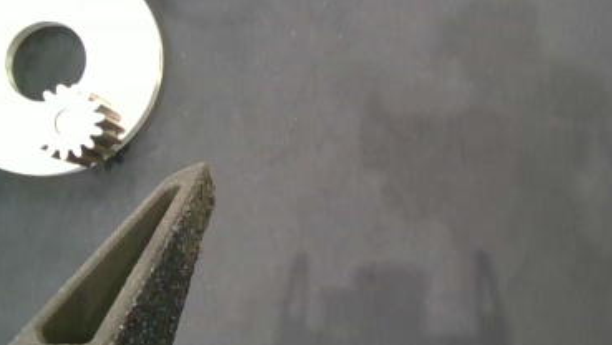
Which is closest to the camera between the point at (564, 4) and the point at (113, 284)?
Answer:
point at (113, 284)
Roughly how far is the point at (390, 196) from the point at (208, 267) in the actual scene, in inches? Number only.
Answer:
4.6
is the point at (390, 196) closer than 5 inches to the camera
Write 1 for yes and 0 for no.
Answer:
0
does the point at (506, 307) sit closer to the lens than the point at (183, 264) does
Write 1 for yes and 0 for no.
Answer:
0
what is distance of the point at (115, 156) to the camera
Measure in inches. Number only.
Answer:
13.5
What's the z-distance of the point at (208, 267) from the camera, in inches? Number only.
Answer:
12.8
